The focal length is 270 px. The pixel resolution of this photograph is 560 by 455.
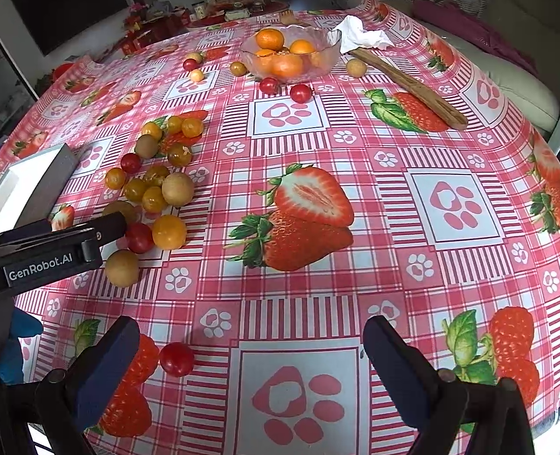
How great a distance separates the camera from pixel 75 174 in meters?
0.253

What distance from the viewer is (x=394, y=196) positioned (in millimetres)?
180

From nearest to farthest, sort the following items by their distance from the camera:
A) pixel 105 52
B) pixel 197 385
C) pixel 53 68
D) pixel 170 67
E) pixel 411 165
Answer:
pixel 197 385 → pixel 411 165 → pixel 170 67 → pixel 53 68 → pixel 105 52

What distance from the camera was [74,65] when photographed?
1.484 ft

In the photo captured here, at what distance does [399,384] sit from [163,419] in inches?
4.99

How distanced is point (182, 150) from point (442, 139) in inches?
9.36

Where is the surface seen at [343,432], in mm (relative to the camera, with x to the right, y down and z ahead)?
(36, 103, 103)

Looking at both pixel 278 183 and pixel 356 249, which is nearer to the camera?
pixel 356 249

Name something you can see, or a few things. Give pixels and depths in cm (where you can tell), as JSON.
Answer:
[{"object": "red cherry tomato", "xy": [177, 359], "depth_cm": 12.3}, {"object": "sofa", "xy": [517, 46]}]

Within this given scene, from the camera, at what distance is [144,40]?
219.4 cm

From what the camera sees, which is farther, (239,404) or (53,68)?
(53,68)

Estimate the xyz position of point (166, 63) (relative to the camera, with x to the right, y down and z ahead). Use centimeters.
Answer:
(-20.5, -31.9, 40.7)

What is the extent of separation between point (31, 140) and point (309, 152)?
56.8cm

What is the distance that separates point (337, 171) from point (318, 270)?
0.081 meters

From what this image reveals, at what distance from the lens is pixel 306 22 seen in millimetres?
447

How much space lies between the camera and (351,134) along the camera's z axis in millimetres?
218

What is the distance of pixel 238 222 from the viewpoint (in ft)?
0.597

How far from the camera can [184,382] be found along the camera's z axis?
12.5 cm
